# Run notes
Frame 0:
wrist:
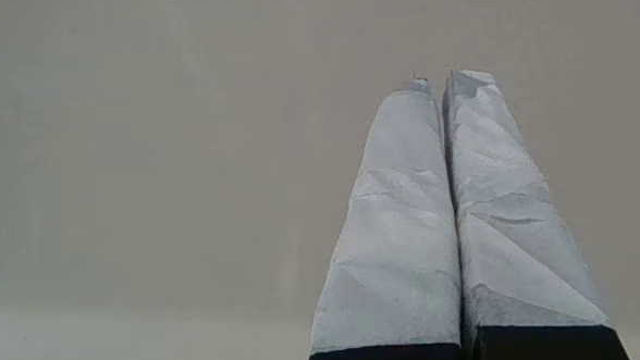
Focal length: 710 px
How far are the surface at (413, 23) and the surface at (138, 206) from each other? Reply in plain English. The distance separating the surface at (413, 23) and the surface at (138, 206) is roughly 4.3 in.
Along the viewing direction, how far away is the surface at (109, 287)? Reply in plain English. By my estimate, the surface at (109, 287) is 8.4 in from the camera.
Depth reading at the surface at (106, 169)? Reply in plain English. The depth of the surface at (106, 169) is 8.9 in.
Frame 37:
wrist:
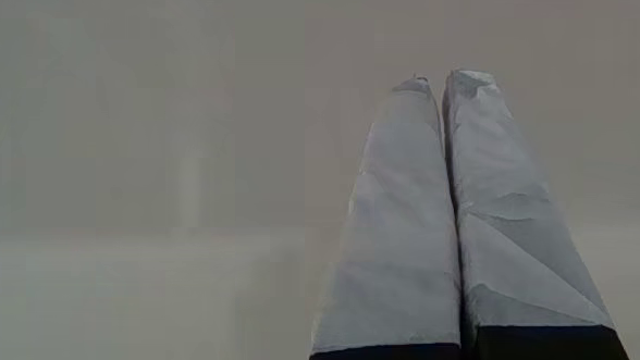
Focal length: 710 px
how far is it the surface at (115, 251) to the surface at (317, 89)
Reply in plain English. A string stretched from the surface at (115, 251) to the surface at (317, 89) would measure 3.8 in.
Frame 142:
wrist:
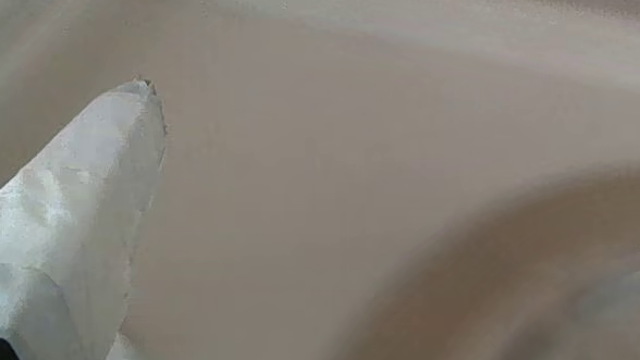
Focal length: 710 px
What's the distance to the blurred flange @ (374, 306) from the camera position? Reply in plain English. Seen from the camera, the blurred flange @ (374, 306) lies at a depth of 9.1 in.
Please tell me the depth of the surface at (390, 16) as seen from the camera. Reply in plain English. The range from the camera to the surface at (390, 16) is 13.0 in.
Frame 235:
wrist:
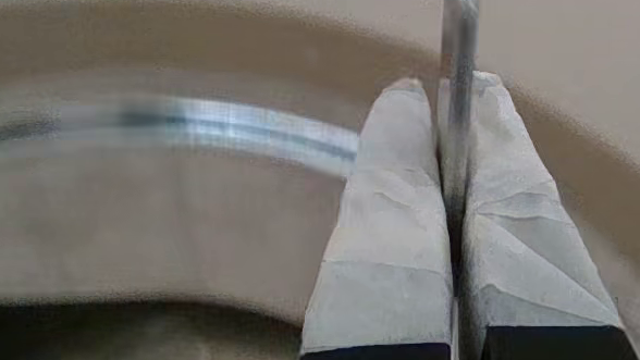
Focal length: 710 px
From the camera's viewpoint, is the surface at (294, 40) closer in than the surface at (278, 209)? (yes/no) no
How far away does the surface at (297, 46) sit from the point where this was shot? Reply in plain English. The estimated depth of the surface at (297, 46) from the camera is 7.4 in.
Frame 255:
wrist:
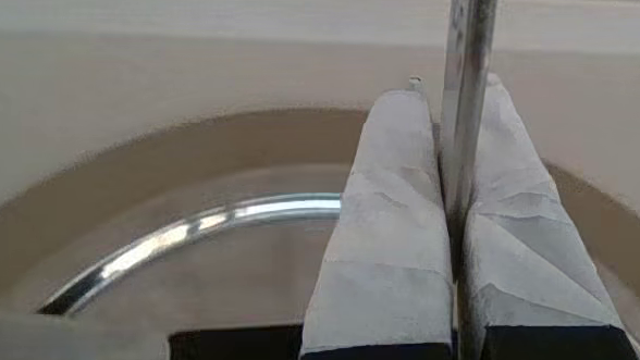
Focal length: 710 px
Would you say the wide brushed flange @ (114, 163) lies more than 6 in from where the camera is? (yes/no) yes
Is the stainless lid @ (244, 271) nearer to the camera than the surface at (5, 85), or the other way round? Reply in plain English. Looking at the surface at (5, 85) and the stainless lid @ (244, 271), the camera sits closer to the stainless lid @ (244, 271).
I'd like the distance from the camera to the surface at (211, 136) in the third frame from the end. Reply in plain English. Seen from the camera, the surface at (211, 136) in the third frame from the end lies at a depth of 11.4 in.
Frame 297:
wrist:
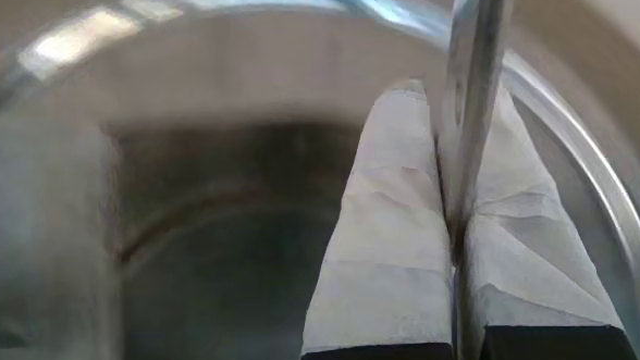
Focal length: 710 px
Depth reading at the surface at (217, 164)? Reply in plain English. Seen from the camera, the surface at (217, 164) lies at a depth of 8.6 in.
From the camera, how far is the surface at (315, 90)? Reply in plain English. The surface at (315, 90) appears at a camera distance of 8.9 in.
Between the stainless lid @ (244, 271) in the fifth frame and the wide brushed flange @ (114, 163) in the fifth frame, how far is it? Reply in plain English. The distance from the wide brushed flange @ (114, 163) in the fifth frame to the stainless lid @ (244, 271) in the fifth frame is 2.6 in.
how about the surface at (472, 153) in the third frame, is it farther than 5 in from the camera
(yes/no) yes
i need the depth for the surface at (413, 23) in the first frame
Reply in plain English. The distance from the camera to the surface at (413, 23) in the first frame is 9.4 in.
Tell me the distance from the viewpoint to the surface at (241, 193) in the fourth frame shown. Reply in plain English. Along the camera's viewing axis, the surface at (241, 193) in the fourth frame shown is 6.4 in out.
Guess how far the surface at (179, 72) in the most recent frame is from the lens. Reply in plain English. Measured from the camera, the surface at (179, 72) in the most recent frame is 8.9 in away.
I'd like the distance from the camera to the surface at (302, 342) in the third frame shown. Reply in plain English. Seen from the camera, the surface at (302, 342) in the third frame shown lies at a depth of 8.9 in.
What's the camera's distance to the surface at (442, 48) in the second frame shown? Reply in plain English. Seen from the camera, the surface at (442, 48) in the second frame shown lies at a depth of 11.3 in.
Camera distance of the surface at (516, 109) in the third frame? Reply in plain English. The surface at (516, 109) in the third frame appears at a camera distance of 11.6 in.
